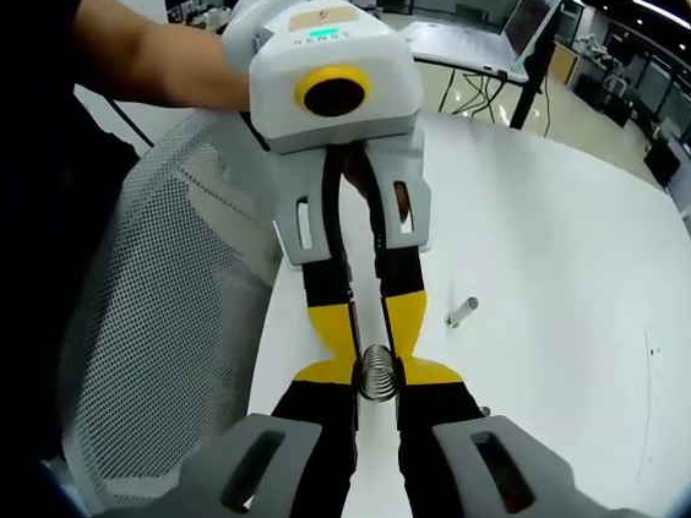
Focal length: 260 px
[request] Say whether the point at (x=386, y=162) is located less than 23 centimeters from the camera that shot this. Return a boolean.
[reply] true
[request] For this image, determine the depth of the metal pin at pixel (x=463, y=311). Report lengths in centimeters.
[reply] 20.4
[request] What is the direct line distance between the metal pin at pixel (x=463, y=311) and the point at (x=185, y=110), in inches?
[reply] 12.6
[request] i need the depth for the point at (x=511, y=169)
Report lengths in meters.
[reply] 0.356
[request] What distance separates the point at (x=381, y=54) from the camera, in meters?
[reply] 0.063
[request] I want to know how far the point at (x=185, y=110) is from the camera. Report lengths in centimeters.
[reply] 18.8
